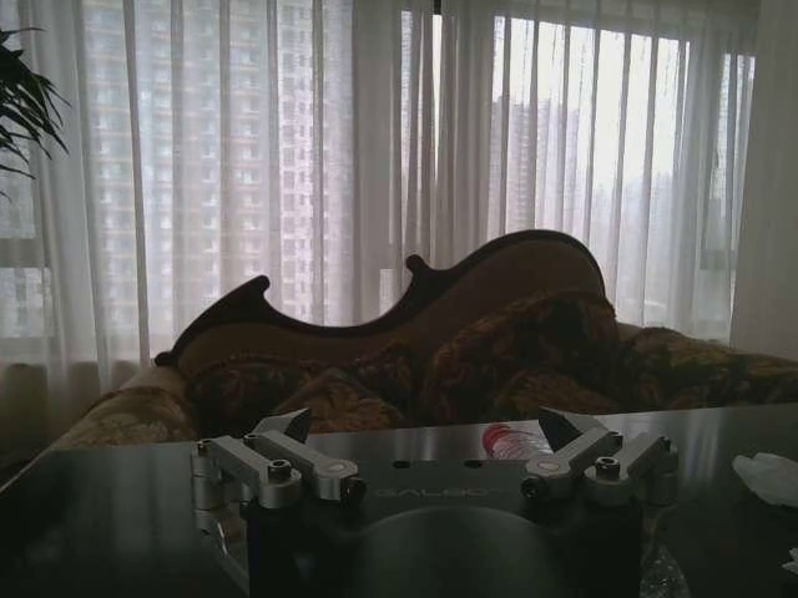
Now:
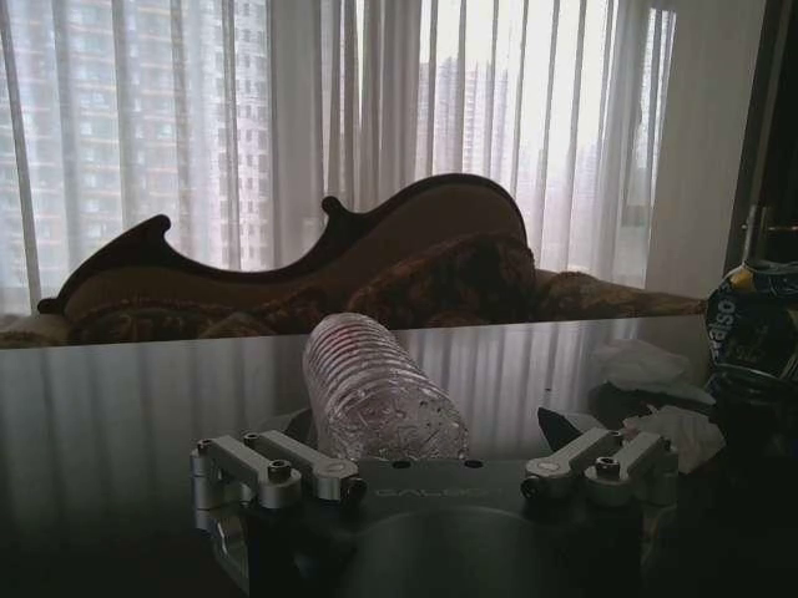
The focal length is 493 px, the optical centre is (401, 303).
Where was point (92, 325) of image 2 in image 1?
[206, 380]
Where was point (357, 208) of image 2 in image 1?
[435, 262]
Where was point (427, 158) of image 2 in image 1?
[500, 209]
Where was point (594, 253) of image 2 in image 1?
[671, 299]
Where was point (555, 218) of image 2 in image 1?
[630, 265]
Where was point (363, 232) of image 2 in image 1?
[444, 288]
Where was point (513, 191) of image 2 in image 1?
[586, 238]
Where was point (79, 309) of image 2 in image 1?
[192, 364]
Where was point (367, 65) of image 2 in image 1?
[443, 126]
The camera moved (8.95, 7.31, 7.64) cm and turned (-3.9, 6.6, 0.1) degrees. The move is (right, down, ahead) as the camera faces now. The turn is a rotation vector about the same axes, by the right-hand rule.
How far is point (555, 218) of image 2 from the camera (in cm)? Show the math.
Same point in image 1: (630, 265)
Lens distortion: small
Corrected for the turn = (630, 265) rotated by (3.9, -6.6, -0.1) degrees = (565, 233)
Shift in y = 233 − 218 = 15 px
Pixels from centre = 233 − 303 = -70 px
Depth = (focal length × move down − pixels from centre × move ahead) ÷ shift = (493 × 7.31 − (-70) × 7.64) ÷ 15 = (3603.83 − (-534.8)) ÷ 15 = 4138.63 ÷ 15 = 275.9 cm
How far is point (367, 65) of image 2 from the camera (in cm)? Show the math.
Same point in image 1: (443, 126)
Lens distortion: small
Corrected for the turn = (443, 126) rotated by (3.9, -6.6, -0.1) degrees = (386, 88)
Shift in y = 88 − 65 = 23 px
Pixels from centre = 88 − 303 = -215 px
Depth = (focal length × move down − pixels from centre × move ahead) ÷ shift = (493 × 7.31 − (-215) × 7.64) ÷ 23 = (3603.83 − (-1642.6)) ÷ 23 = 5246.43 ÷ 23 = 228.1 cm
